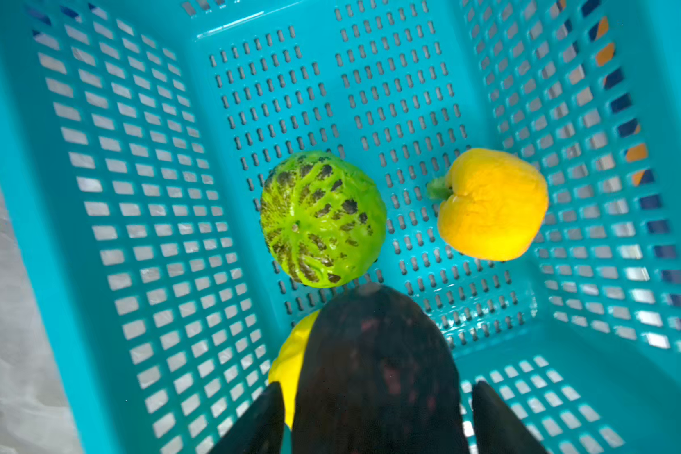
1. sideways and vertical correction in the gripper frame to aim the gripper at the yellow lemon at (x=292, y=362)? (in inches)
Left by 1.8 inches; down by 1.5 inches.
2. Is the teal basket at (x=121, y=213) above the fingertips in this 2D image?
Yes.
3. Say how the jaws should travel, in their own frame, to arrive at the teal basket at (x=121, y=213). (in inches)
Left by 4.8 inches; up by 1.5 inches; forward by 2.4 inches.
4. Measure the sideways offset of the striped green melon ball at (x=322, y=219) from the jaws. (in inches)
Left by 1.0 inches.
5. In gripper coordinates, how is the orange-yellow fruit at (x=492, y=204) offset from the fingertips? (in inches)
Right by 2.2 inches; up by 1.7 inches; forward by 2.4 inches.
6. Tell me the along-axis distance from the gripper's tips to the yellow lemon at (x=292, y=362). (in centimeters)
4.6 centimeters.
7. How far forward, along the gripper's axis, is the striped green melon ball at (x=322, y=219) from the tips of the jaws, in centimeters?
6.2 centimeters.
